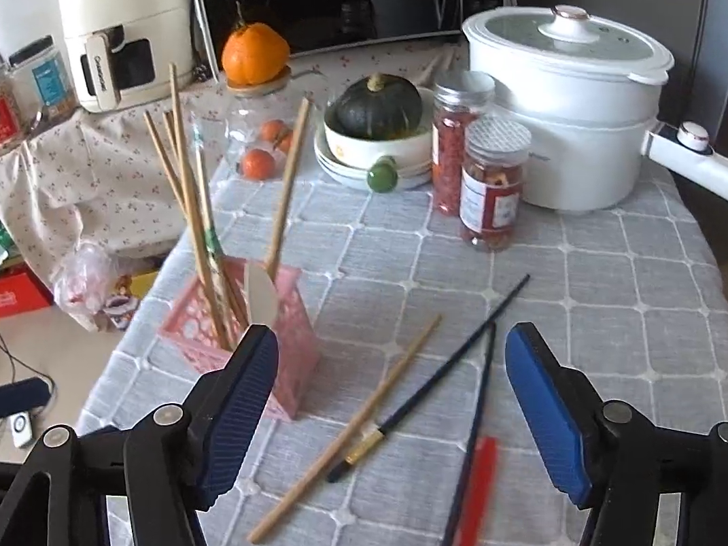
To approach the white cooker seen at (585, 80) from the side facing the green squash, do I come in from the left or right, in the camera view? left
From the camera's view, a person staring at the white cooker hears 'look at the green squash'. Which way do they turn, left or right? left
Would the part of the grey checked cloth seen at (622, 295) be in the half of this photo touching the neighbouring image if the neighbour went on the right? yes
